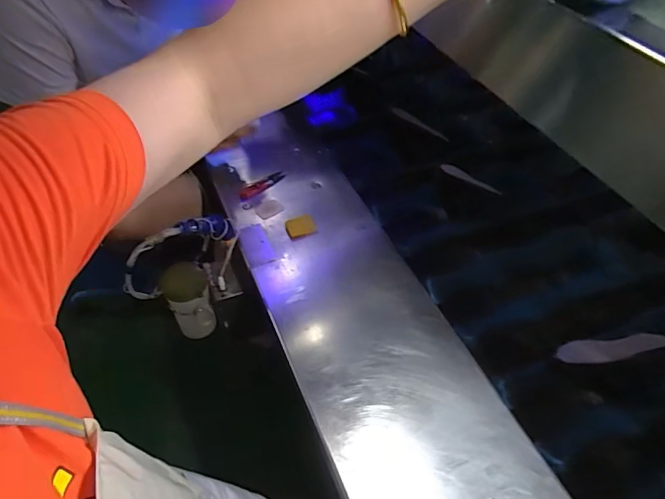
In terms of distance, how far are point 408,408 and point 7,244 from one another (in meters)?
0.51

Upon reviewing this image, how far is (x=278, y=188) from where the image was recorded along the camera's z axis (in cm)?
84.7

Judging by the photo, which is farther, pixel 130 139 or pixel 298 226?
pixel 298 226

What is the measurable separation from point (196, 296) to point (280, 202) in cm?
22.7

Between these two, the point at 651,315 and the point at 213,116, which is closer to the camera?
the point at 213,116

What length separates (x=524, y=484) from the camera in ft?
1.76

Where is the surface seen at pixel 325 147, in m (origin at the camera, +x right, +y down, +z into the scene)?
(-0.017, -0.214, 0.949)

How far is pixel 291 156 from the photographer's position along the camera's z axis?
0.90 metres

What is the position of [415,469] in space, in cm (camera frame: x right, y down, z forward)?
(9.8, 26.2, 53.9)

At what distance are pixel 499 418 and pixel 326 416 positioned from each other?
222mm

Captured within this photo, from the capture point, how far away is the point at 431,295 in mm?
749

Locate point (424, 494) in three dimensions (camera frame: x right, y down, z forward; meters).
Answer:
(0.105, 0.283, 0.522)

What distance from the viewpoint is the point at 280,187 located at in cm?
84.8

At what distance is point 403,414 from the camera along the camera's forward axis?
58.1 cm

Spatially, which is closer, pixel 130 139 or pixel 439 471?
pixel 130 139

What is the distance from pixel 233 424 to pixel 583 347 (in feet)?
2.41

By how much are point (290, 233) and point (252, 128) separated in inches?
7.83

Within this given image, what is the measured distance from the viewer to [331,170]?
0.92 meters

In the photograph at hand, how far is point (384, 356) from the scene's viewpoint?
24.76 inches

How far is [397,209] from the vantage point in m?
0.90

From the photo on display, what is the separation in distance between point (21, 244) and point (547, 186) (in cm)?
96.4

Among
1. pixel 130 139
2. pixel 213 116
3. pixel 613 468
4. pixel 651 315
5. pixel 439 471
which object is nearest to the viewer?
pixel 130 139

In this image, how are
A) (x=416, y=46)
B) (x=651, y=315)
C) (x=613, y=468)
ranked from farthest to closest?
(x=416, y=46) > (x=651, y=315) > (x=613, y=468)
